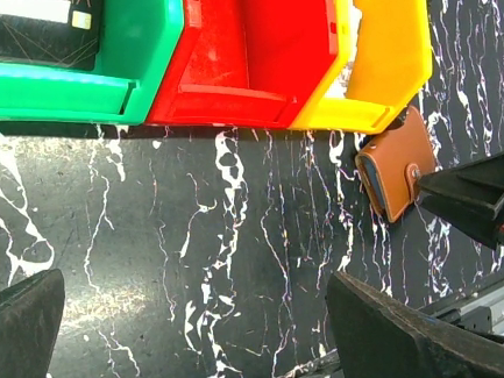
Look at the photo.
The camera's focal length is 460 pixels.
### Suppose the brown card holder near column 398, row 156 gets bumped rightward in the photo. Does that move it toward the centre?
No

### When the brown card holder near column 398, row 156 is dragged toward the photo's centre, which side of it leads, left or right?
Left

